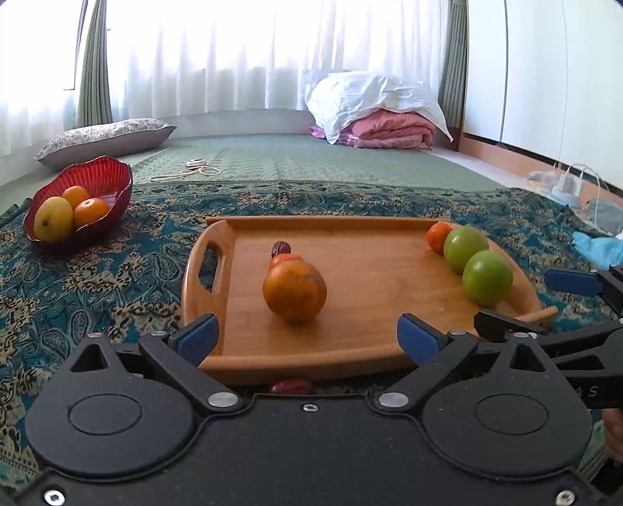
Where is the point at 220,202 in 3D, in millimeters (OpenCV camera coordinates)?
(-160, -76, 500)

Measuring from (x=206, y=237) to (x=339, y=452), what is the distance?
0.946ft

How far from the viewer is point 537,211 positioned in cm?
63.2

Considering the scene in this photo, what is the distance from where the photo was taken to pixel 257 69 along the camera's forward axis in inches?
55.87

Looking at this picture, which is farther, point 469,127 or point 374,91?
point 469,127

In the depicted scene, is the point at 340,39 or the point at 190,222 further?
the point at 340,39

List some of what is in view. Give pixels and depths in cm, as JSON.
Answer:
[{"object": "red date", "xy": [291, 386], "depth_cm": 17.0}]

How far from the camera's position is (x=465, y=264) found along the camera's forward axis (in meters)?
0.30

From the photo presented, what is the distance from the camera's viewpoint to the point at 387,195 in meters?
0.61

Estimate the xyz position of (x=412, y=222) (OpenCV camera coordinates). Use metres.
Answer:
(0.161, -0.035, 0.432)

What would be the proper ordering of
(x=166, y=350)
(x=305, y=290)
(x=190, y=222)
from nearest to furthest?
(x=166, y=350)
(x=305, y=290)
(x=190, y=222)

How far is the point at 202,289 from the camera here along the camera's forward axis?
23.6cm

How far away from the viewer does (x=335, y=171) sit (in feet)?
2.75

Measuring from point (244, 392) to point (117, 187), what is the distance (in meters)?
0.44

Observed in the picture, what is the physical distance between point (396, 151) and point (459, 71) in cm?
87.4

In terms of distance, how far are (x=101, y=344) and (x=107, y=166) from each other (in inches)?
20.03

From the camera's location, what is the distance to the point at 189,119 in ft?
4.86

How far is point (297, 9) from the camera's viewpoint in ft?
4.16
